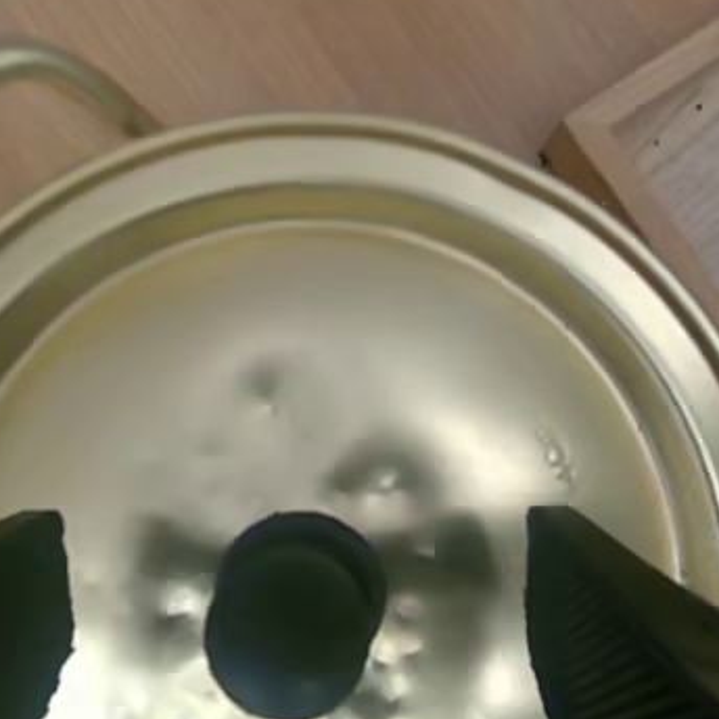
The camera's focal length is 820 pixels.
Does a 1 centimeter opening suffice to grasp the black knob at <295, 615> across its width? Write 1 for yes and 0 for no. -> 0
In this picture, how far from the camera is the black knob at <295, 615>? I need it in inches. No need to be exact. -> 4
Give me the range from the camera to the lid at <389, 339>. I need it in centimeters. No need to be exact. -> 15
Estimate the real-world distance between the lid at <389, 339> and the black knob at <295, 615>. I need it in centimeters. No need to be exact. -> 5
